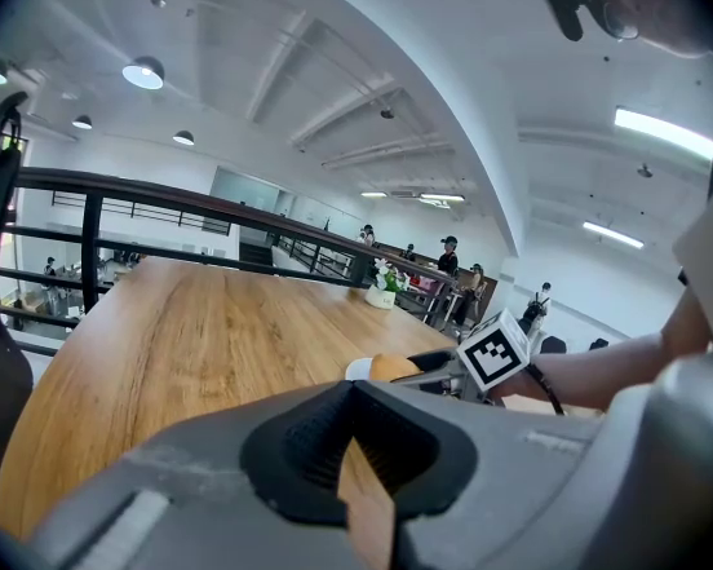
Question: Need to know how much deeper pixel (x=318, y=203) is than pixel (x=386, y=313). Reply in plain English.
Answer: Around 5.01 m deeper.

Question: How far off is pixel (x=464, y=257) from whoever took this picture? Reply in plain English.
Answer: Roughly 4.64 m.

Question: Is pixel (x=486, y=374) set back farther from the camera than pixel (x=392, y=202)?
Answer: no

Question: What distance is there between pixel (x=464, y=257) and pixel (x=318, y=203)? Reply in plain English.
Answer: ~4.52 m

